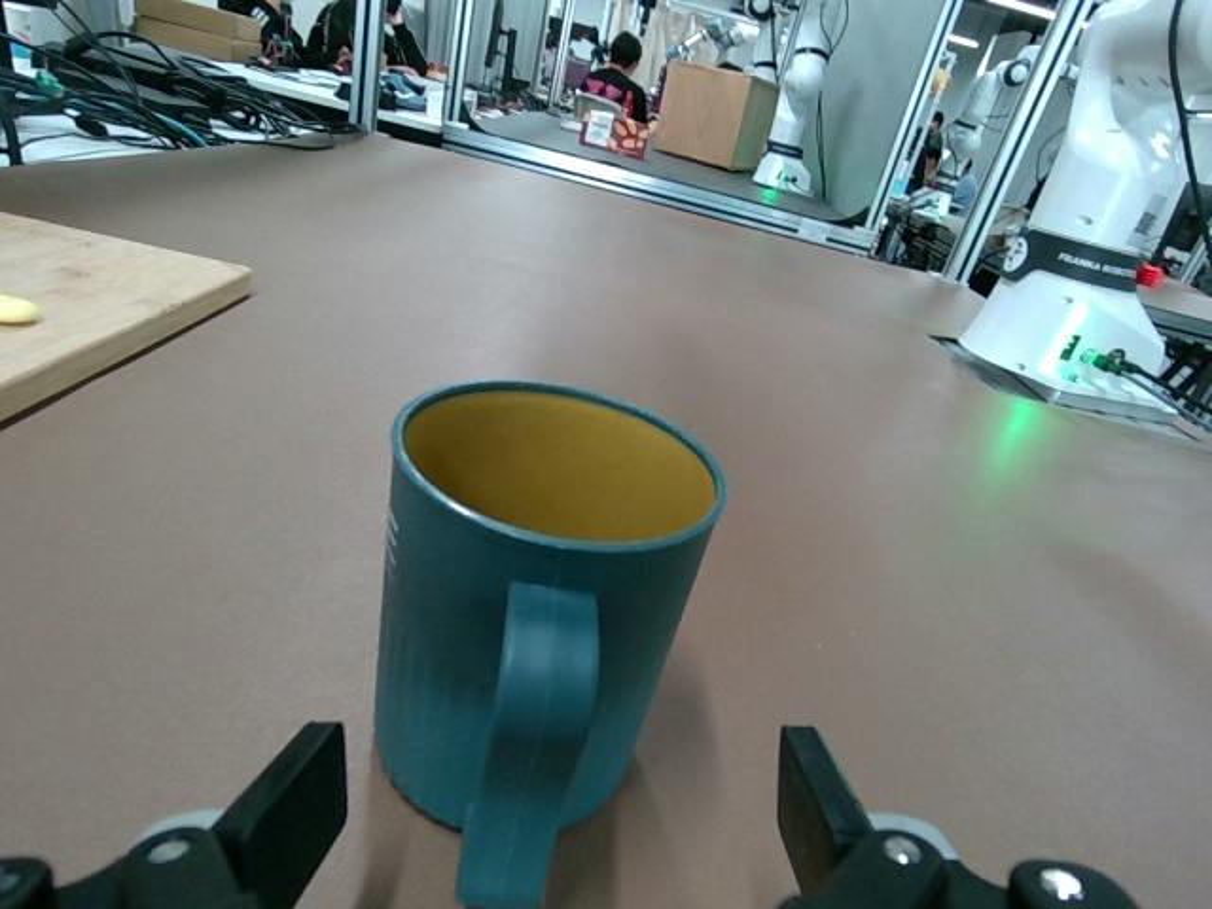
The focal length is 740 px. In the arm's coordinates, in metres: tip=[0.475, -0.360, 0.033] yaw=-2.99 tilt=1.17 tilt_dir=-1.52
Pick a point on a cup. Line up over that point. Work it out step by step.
Cup: at (540, 605)
Going straight down, the gripper lands at: (565, 740)
Offset right in the picture ≈ -0.012 m
Offset up in the picture ≈ -0.006 m, after correcting for the viewing angle (in raw pixels, the point is above the landing spot)
Picture right, in the arm's axes = (cos(yaw), sin(yaw)) = (cos(-2.99), sin(-2.99)) = (-0.989, -0.151)
Picture up, in the arm's axes = (-sin(yaw), cos(yaw)) = (0.151, -0.989)
Move = offset right × picture right + offset up × picture up = -0.012 × (-0.989, -0.151) + (-0.006) × (0.151, -0.989) = (0.011, 0.008) m
Target = tip + move = (0.475, -0.360) + (0.011, 0.008) = (0.486, -0.352) m
Length of the move = √(0.011² + 0.008²) = 0.014 m
Lined up already (within 0.02 m)? 0.014 < 0.02, so yes
